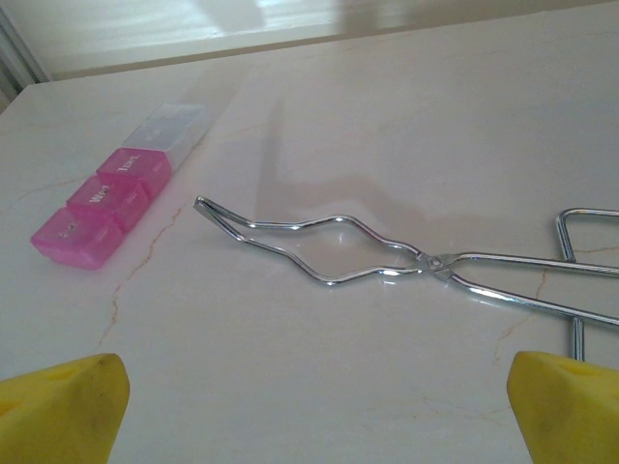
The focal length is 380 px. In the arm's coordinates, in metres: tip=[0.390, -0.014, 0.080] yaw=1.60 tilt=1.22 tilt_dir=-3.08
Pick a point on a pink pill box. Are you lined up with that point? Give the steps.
Pink pill box: pixel (102, 203)
Going straight down, the gripper lands at: (333, 449)
Offset right in the picture ~ -0.133 m
Offset up in the picture ~ 0.131 m
Picture right, in the arm's axes = (cos(yaw), sin(yaw)) = (cos(1.60), sin(1.60)) = (-0.029, 1.000)
Picture up, in the arm's axes = (-sin(yaw), cos(yaw)) = (-1.000, -0.029)
Move = offset right * picture right + offset up * picture up = -0.133 * (-0.029, 1.000) + 0.131 * (-1.000, -0.029) = (-0.127, -0.137) m
New position = tip + move = (0.390, -0.014) + (-0.127, -0.137) = (0.263, -0.151) m
Length of the move = sqrt((-0.127)**2 + (-0.137)**2) = 0.187 m
Lined up (within 0.02 m)? 0.187 >= 0.02, so no
